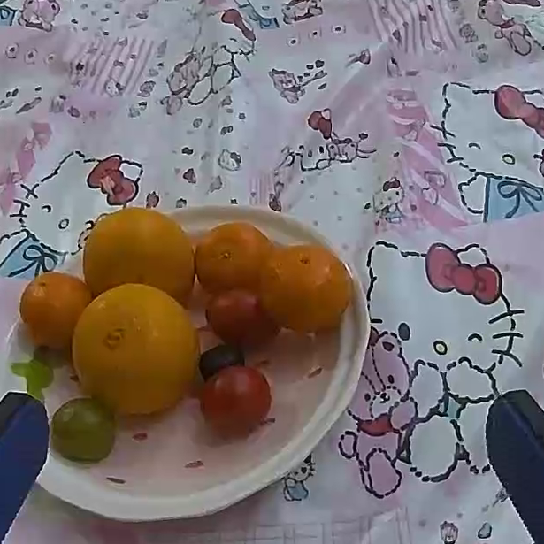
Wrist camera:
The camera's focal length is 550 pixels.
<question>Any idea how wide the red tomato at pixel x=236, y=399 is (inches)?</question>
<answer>About 1.3 inches, judging by the image.</answer>
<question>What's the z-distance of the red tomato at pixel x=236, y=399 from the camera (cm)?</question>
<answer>Roughly 23.9 centimetres.</answer>
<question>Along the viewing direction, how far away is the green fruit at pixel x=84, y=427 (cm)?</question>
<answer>Its depth is about 23.7 centimetres.</answer>
